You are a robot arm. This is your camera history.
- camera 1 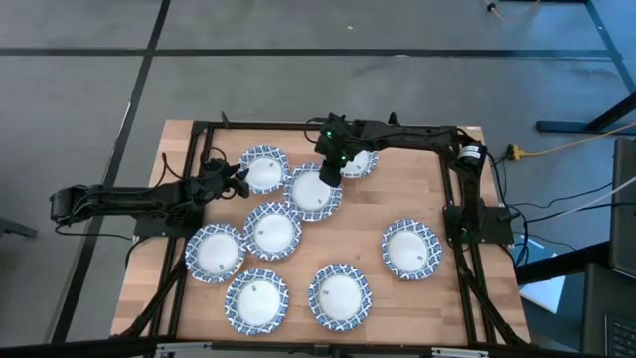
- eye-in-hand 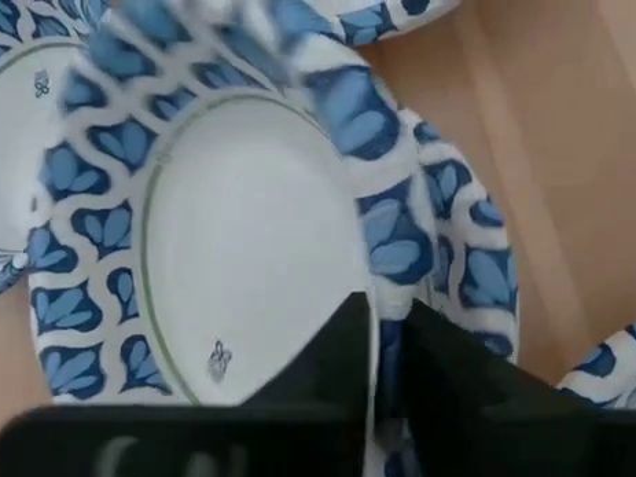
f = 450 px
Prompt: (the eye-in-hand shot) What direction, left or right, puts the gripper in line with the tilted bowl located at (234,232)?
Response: left

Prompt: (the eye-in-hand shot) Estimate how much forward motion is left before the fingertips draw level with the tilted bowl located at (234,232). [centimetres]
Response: 5 centimetres

